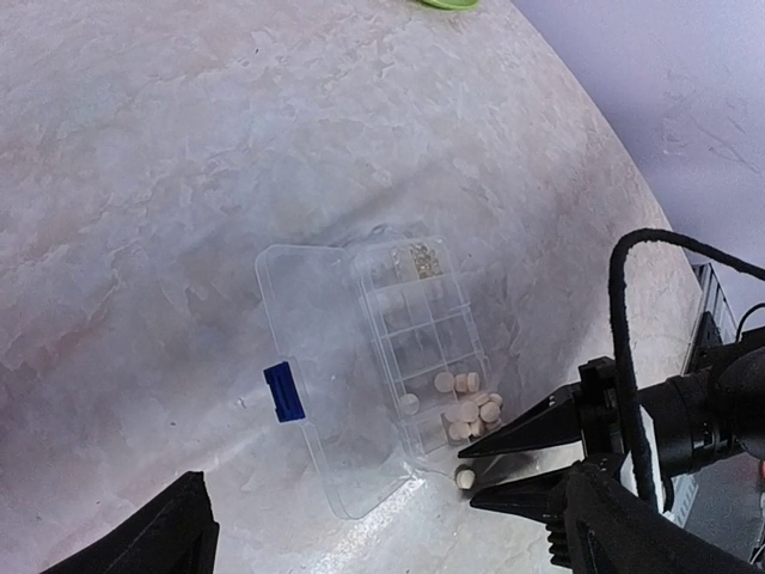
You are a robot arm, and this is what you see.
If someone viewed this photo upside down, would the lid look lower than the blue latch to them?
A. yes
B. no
A

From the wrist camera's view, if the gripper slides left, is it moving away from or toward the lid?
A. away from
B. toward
B

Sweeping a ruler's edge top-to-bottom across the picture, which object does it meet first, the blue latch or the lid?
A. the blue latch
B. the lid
B

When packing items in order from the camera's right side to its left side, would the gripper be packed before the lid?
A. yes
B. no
A

